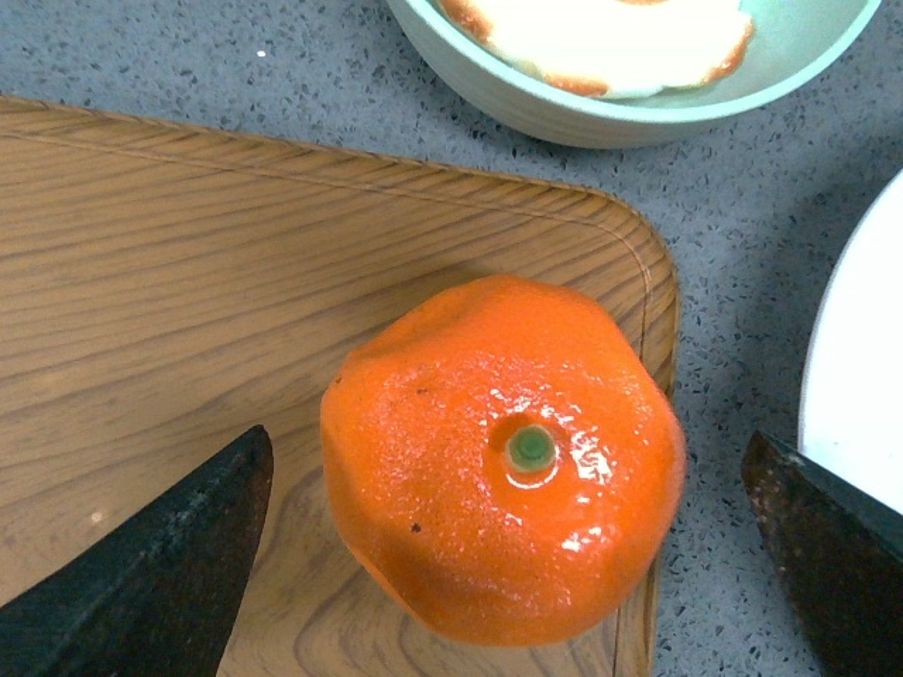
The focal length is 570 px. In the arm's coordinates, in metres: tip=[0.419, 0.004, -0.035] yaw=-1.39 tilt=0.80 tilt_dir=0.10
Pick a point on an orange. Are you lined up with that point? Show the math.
Orange: pixel (501, 457)
Going straight down, the gripper lands at: (507, 448)
Offset right in the image: about -0.003 m
Offset up in the image: about -0.003 m
Image right, in the arm's axes = (cos(yaw), sin(yaw)) = (cos(-1.39), sin(-1.39)) = (0.180, -0.984)
Image up, in the arm's axes = (-sin(yaw), cos(yaw)) = (0.984, 0.180)
Move = offset right * image right + offset up * image up = -0.003 * (0.180, -0.984) + (-0.003) * (0.984, 0.180) = (-0.003, 0.002) m
New position = tip + move = (0.419, 0.004) + (-0.003, 0.002) = (0.416, 0.006) m
Distance to move = sqrt((-0.003)^2 + 0.002^2) = 0.004 m
Lined up (within 0.02 m)? 0.004 < 0.02, so yes
